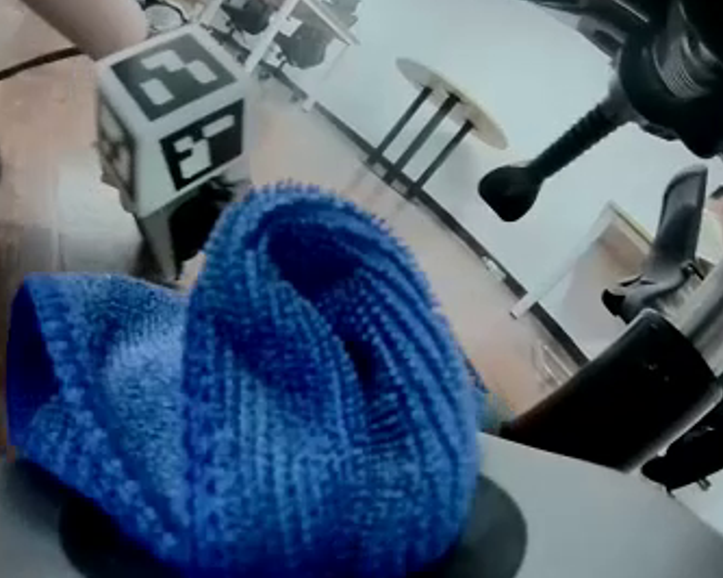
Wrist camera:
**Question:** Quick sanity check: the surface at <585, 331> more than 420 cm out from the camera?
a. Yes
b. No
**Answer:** b

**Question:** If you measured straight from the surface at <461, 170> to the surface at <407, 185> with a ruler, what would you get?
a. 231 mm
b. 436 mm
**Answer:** b

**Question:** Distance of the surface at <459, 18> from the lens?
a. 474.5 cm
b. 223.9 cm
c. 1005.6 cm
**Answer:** b

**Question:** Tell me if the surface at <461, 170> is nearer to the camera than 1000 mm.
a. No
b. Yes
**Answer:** a

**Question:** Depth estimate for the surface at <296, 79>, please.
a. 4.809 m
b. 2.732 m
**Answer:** b

